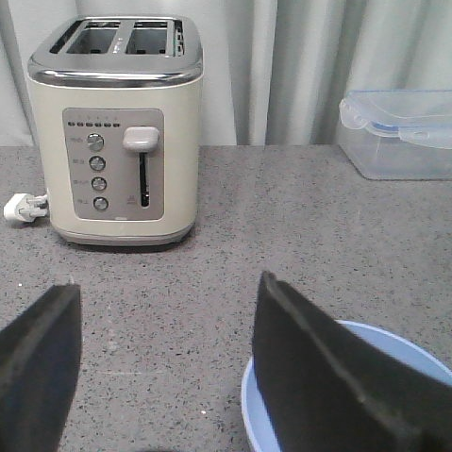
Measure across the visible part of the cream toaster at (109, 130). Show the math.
Actual size ≈ 14.1 cm
Edges: (37, 130), (199, 130)
Size in the image = 199 − 37 = 162 px
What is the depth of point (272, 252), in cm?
46.5
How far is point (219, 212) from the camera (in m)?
0.525
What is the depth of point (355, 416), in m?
0.071
